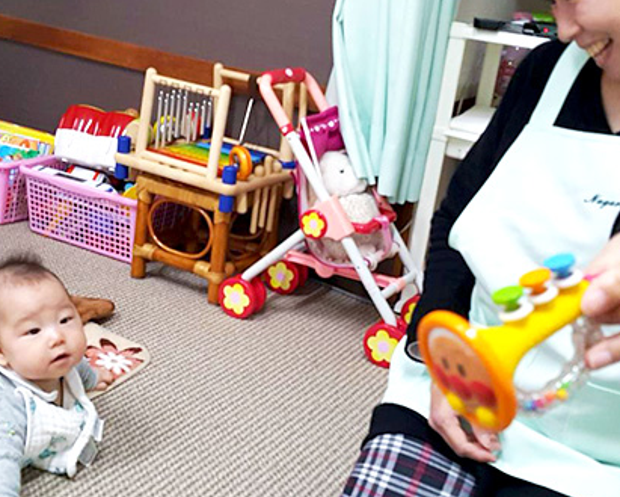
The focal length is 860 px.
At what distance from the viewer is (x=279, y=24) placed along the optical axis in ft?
6.64

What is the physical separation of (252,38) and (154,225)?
51 cm

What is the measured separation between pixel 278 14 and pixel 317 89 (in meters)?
0.28

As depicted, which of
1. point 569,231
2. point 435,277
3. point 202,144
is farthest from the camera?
point 202,144

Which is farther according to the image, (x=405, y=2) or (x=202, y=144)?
(x=202, y=144)

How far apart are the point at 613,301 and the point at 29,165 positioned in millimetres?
1844

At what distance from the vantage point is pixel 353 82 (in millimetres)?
1747

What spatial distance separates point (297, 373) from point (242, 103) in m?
0.78

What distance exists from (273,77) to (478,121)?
429mm

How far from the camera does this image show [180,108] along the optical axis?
2.19 meters

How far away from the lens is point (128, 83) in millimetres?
2312

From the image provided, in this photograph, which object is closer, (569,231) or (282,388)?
(569,231)

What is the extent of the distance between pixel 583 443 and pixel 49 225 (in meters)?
1.58

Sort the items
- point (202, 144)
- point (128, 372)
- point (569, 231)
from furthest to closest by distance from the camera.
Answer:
point (202, 144)
point (128, 372)
point (569, 231)

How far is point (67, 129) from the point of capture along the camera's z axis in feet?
7.28

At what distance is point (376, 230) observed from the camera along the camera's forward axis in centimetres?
179

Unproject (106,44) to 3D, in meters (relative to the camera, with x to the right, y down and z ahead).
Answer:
(-0.55, -0.55, 2.29)

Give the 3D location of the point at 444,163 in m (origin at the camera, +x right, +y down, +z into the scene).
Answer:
(0.28, -0.18, 1.82)

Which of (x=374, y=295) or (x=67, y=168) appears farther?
(x=67, y=168)

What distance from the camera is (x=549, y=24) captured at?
1638 millimetres

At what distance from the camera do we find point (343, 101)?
171cm

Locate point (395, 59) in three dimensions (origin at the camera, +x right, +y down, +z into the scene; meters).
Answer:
(0.17, -0.36, 1.66)

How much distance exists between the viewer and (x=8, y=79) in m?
2.51
